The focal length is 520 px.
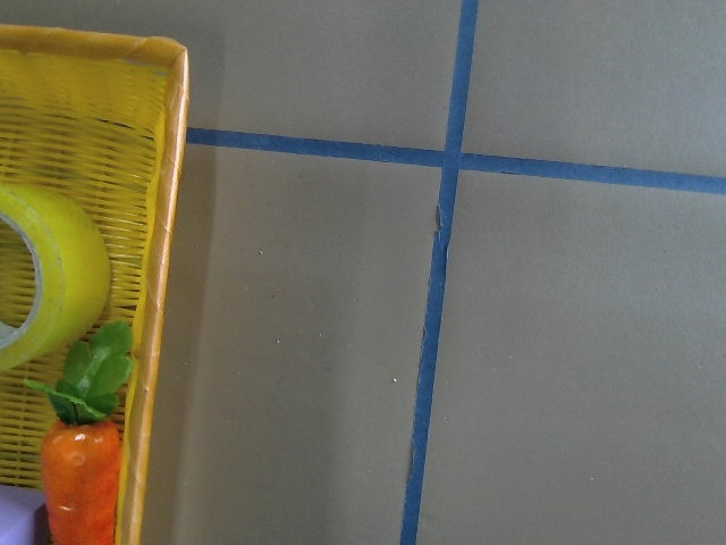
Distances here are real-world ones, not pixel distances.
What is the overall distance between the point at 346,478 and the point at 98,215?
22.7cm

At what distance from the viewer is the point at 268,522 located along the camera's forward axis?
334 mm

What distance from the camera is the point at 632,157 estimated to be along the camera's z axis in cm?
31.6

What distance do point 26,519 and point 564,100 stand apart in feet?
1.332

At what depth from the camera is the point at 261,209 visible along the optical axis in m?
0.328

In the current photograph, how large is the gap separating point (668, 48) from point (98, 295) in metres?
0.374

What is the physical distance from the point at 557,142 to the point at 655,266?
0.313 feet

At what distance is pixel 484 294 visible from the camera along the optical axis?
32.4 cm

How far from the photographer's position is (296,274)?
0.329 m

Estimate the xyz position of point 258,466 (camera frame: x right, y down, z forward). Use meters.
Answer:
(-0.068, 0.124, 0.334)

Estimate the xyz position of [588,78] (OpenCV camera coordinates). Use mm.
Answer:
(135, -116, 316)

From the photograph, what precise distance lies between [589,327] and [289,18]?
26.5 centimetres

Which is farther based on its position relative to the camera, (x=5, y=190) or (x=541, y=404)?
(x=541, y=404)

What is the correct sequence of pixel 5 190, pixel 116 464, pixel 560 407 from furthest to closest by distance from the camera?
pixel 560 407, pixel 116 464, pixel 5 190

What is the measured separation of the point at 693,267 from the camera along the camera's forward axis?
316 mm

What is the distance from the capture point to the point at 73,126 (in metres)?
0.324

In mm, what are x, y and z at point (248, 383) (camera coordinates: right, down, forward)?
(-73, 71, 332)

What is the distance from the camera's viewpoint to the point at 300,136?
32.6 centimetres

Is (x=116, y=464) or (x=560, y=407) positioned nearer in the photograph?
(x=116, y=464)

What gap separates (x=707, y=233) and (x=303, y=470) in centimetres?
28.8

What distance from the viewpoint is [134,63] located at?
27.1 cm

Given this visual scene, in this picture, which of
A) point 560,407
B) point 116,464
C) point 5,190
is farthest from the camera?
point 560,407

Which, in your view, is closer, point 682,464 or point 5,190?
point 5,190
